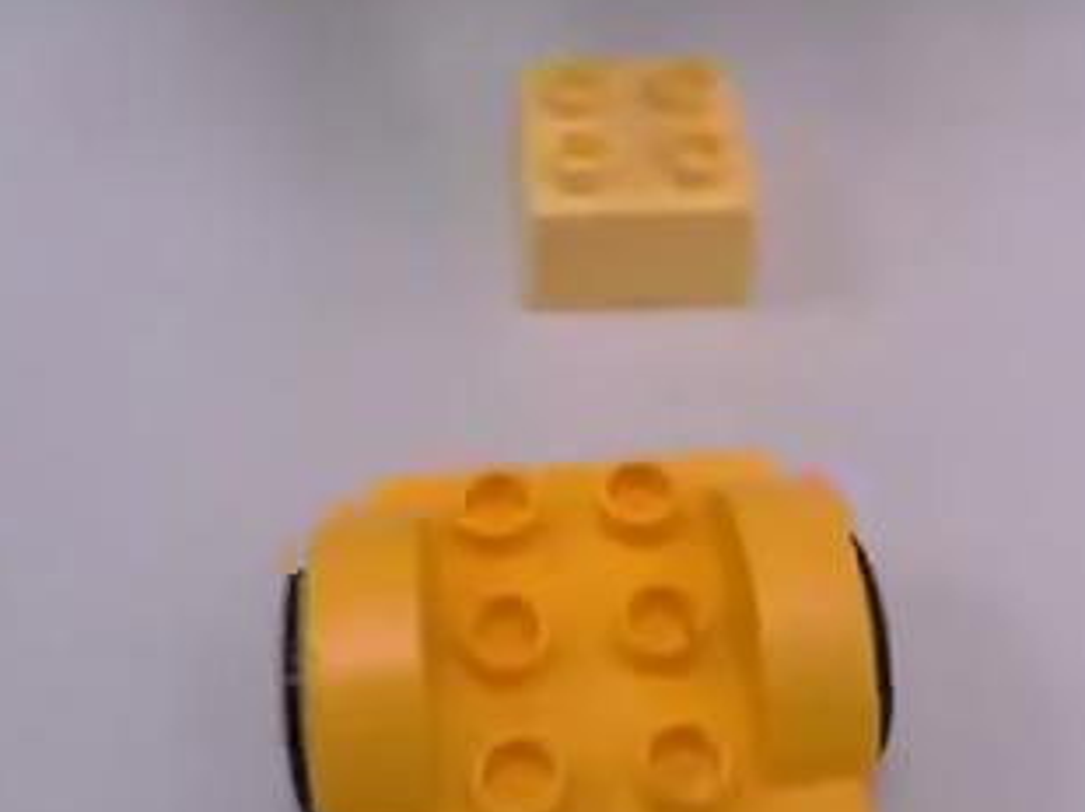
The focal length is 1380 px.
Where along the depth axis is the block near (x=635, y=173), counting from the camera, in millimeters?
192

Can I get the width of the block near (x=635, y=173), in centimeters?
3.3

